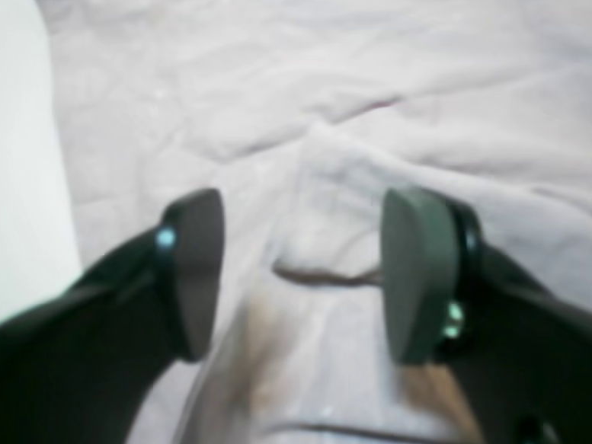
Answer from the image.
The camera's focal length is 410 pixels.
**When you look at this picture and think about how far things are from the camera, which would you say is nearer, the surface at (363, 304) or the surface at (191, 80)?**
the surface at (363, 304)

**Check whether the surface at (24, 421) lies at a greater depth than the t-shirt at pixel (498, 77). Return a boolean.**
false

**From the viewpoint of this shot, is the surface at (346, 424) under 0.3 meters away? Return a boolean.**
true

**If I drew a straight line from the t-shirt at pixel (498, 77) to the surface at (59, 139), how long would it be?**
0.19 meters

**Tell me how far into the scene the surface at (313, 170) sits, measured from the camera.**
0.17 meters

